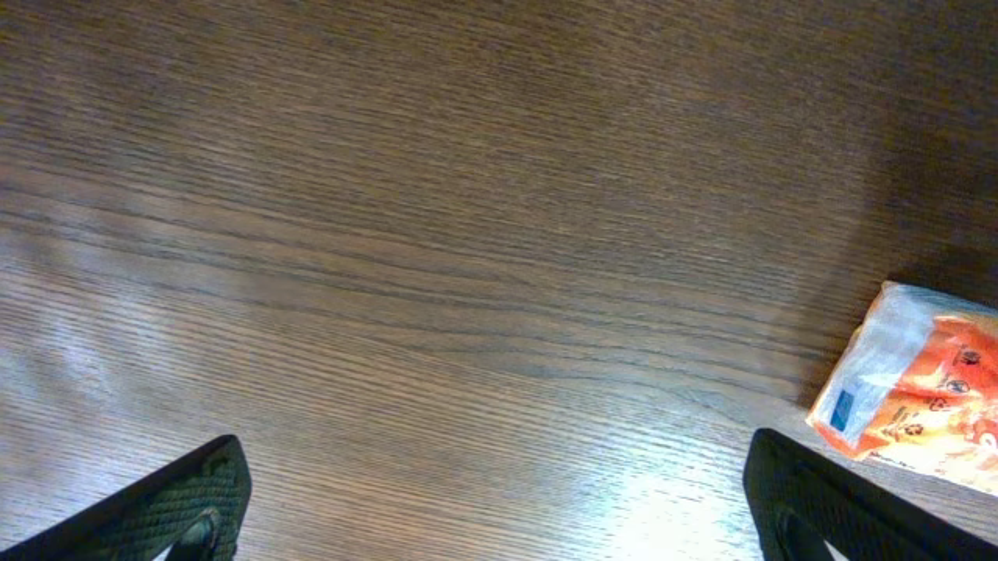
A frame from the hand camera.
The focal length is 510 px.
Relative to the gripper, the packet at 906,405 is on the right.
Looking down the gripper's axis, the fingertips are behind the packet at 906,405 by 5.1 cm.
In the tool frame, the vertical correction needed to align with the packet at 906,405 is 3.0 cm down.
